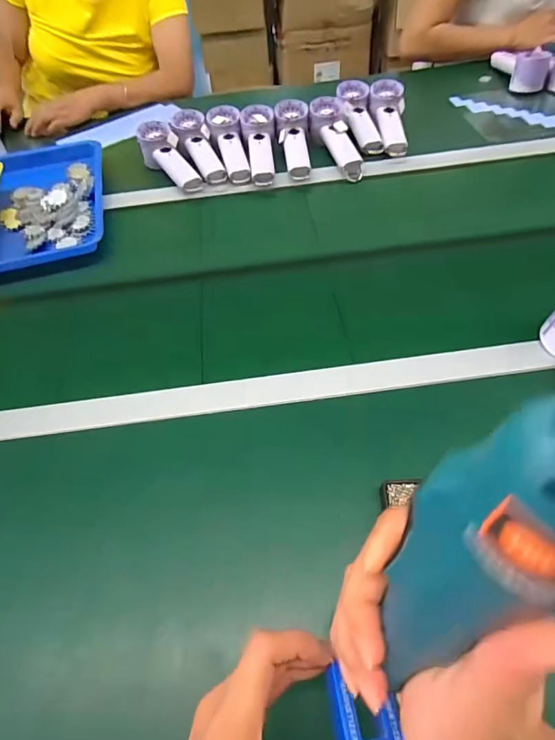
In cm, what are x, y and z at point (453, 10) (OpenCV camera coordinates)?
(38.4, -78.4, 92.0)

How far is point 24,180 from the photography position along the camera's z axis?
73.9cm

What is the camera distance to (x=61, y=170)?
0.765 m

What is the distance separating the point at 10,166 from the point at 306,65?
1.886 meters

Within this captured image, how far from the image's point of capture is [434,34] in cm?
92.0

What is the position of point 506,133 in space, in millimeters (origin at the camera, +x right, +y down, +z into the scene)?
(456, -471, 840)

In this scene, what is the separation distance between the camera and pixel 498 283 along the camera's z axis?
2.989 feet

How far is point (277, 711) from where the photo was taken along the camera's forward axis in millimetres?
327

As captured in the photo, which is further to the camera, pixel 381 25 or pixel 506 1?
pixel 381 25

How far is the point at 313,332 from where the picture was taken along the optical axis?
0.554 metres

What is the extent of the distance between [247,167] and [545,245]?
0.597 meters

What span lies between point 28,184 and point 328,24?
190.8 centimetres

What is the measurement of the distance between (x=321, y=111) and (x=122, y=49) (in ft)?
1.880

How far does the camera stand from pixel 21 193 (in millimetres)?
731

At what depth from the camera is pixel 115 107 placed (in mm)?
931

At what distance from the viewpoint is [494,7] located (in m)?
0.928

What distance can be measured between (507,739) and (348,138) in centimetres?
81.5

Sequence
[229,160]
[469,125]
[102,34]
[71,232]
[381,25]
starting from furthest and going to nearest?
[381,25], [102,34], [469,125], [229,160], [71,232]

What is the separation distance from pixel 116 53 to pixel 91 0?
4.03 inches

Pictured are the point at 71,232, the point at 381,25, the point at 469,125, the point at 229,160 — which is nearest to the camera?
the point at 71,232

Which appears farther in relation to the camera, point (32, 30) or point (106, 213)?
point (32, 30)

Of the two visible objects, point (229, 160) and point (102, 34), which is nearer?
point (229, 160)

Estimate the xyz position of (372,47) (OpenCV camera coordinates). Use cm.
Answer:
(46.6, -158.8, 207.4)
